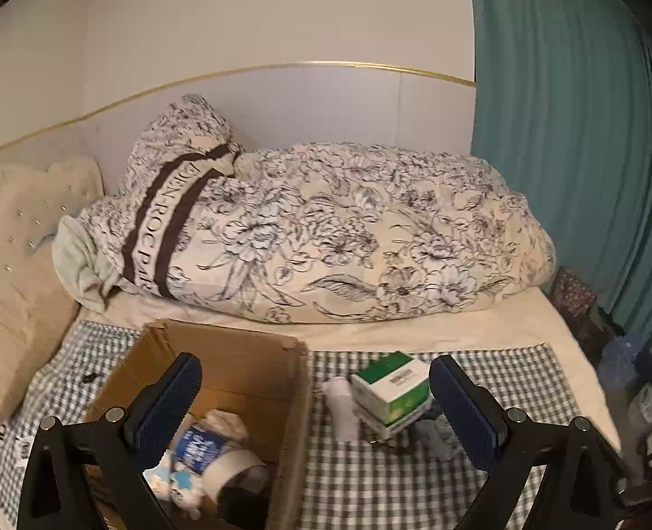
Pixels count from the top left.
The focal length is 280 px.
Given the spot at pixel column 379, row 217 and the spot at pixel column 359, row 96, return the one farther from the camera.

The spot at pixel column 359, row 96.

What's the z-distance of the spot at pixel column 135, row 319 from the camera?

53 cm.

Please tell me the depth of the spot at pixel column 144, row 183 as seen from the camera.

52 cm.

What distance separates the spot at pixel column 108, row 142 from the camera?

110 cm.

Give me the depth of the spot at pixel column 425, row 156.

74 cm.

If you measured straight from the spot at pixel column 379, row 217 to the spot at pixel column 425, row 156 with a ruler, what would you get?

31 cm.

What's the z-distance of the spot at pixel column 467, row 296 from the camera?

53 cm.

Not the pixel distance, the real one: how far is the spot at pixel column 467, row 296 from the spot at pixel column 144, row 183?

75 cm.

